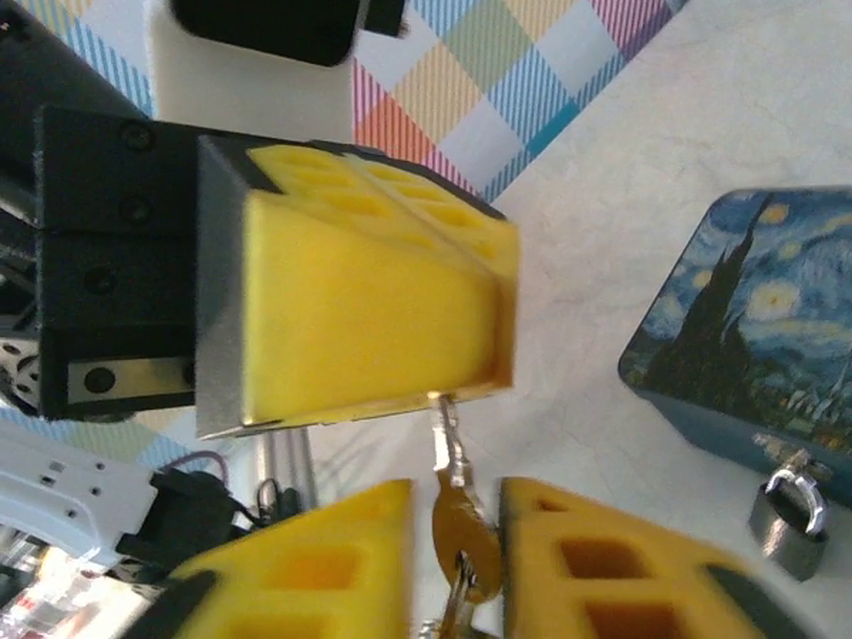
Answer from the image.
> The tiny dark padlock is where the thin silvery metal key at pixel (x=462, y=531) has to end up. Which way does it move, left or right?
right
> Would a robot that picked up the tiny dark padlock and carried it to the thin silvery metal key need to move it farther from the camera or closer to the camera?
closer
